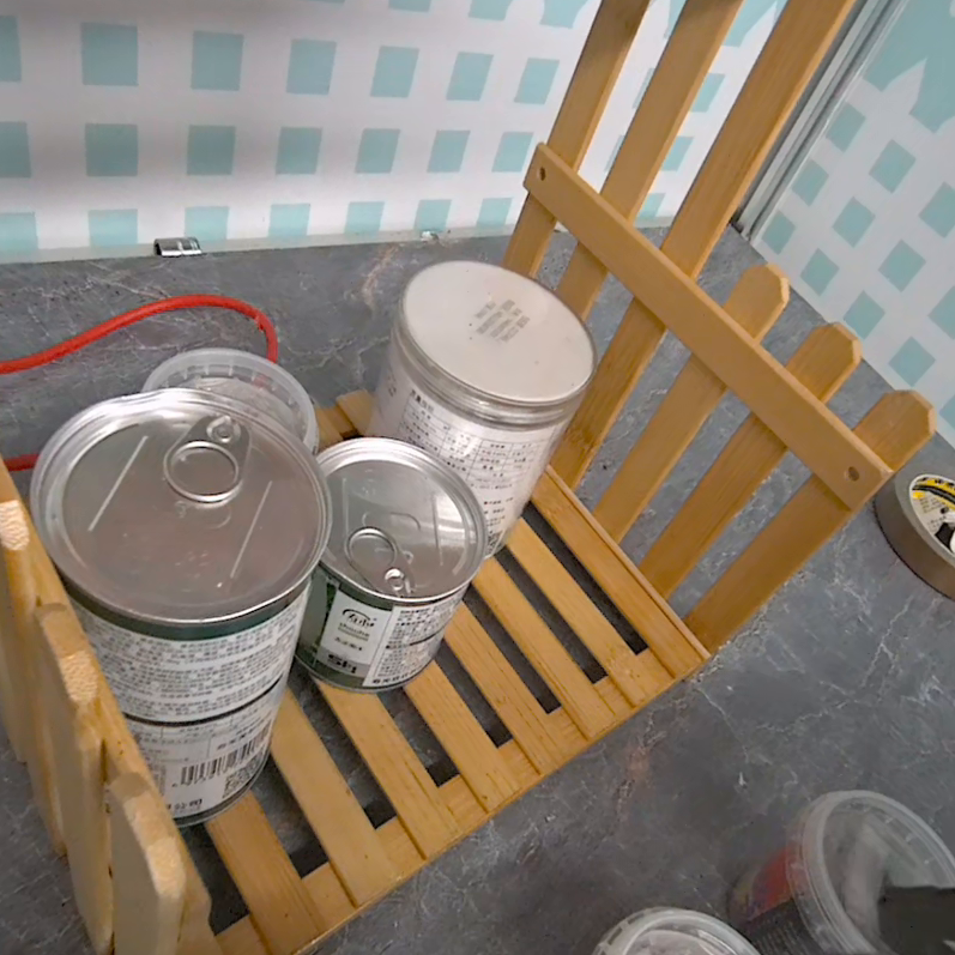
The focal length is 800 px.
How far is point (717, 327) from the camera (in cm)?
34.3
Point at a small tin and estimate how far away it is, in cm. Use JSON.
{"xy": [400, 563], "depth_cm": 29.6}
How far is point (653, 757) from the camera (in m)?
0.373
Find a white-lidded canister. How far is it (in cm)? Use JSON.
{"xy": [489, 363], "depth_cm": 31.6}
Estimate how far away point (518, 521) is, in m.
0.412
